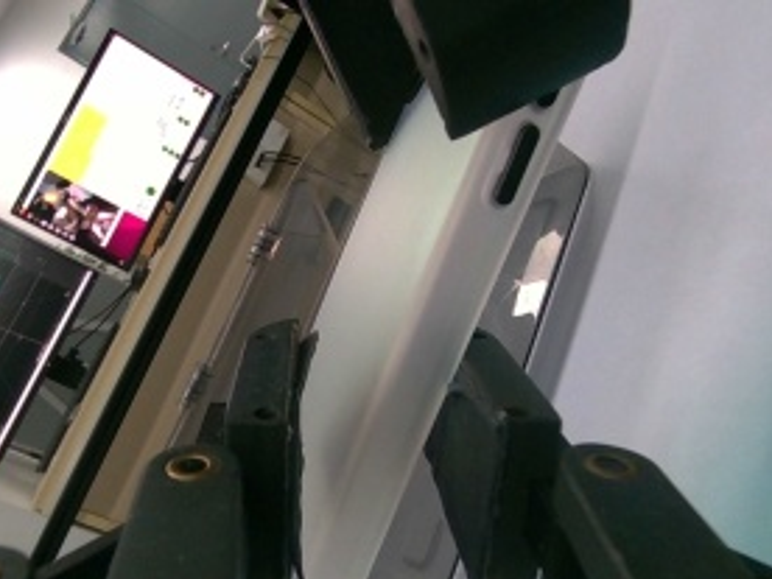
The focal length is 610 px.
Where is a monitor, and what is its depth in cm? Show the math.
Pixel: (110, 163)
Endpoints: (65, 249), (166, 62)
Size in pixels = √((166 - 65)² + (249 - 62)²) = 213 px
True size ≈ 62.6 cm
Depth = focal length · true size / size in pixels = 610 · 62.6 / 213 = 179.3 cm
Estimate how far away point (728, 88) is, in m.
0.227
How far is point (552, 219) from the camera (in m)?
0.276
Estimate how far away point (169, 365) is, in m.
1.464
